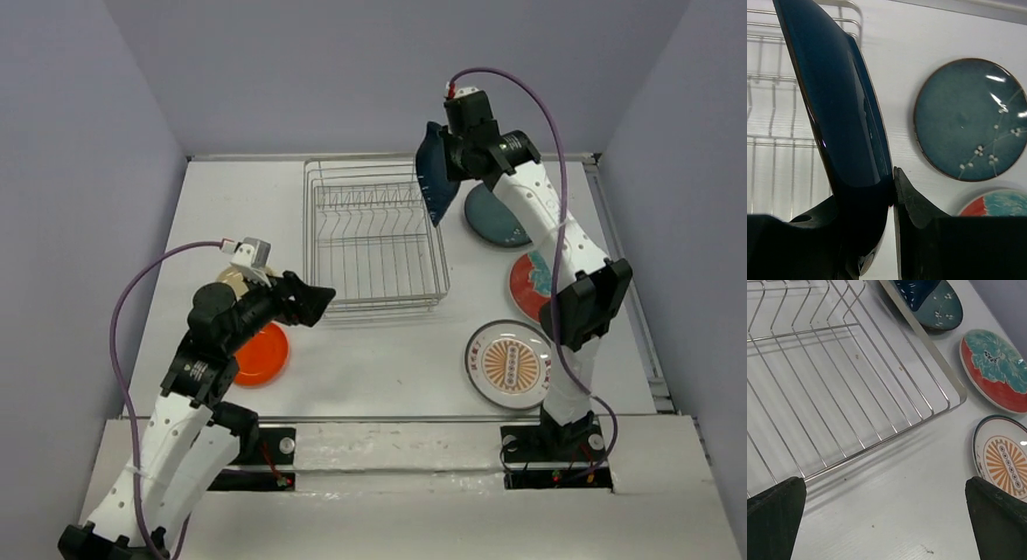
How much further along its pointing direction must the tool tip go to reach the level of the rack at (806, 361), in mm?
285 millimetres
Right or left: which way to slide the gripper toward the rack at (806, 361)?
left
